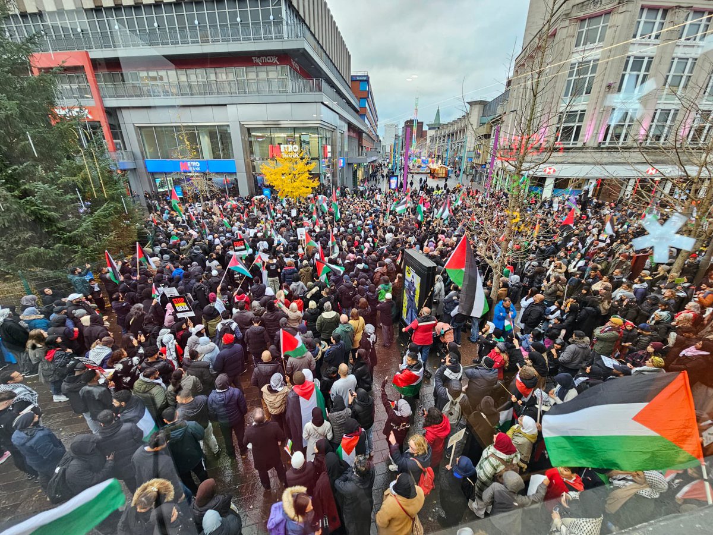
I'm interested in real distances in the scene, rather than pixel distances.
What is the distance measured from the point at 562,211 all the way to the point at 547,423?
1850cm

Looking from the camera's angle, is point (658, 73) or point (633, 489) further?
point (658, 73)

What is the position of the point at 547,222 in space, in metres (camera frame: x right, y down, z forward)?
(9.55, -2.24, 14.72)

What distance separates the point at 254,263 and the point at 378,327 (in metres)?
4.59

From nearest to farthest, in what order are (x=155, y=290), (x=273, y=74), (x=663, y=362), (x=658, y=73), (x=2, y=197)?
1. (x=663, y=362)
2. (x=155, y=290)
3. (x=2, y=197)
4. (x=658, y=73)
5. (x=273, y=74)

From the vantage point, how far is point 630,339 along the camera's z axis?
6.35 meters

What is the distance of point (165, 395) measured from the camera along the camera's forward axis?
4.64m

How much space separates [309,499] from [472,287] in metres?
5.20

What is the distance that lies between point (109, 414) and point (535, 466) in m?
5.81

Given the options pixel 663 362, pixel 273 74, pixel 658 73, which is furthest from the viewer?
pixel 273 74

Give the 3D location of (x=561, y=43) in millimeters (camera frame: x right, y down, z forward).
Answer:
(18289, -19988, 26297)

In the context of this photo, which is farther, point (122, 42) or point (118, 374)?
point (122, 42)

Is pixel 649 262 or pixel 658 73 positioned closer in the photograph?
pixel 649 262

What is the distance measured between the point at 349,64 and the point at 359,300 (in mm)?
79135

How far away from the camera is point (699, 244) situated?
8.91 metres

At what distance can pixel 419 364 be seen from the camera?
5.09 meters

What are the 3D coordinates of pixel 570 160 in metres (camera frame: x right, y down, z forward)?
(20.20, -10.08, 27.83)

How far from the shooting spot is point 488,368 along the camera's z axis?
470 cm

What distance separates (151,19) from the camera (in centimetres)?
3050

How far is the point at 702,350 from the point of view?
482cm

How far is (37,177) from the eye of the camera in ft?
33.5

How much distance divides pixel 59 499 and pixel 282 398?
8.67ft

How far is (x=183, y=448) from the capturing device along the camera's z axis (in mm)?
3877
